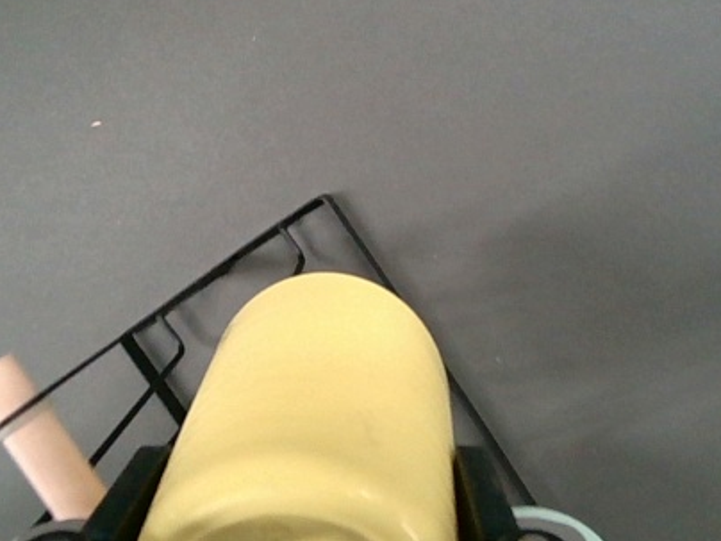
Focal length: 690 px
> How far into the scene is the yellow cup at (x=295, y=475), counting from the camera? Use millimeters. Format: JSON
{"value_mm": 115}
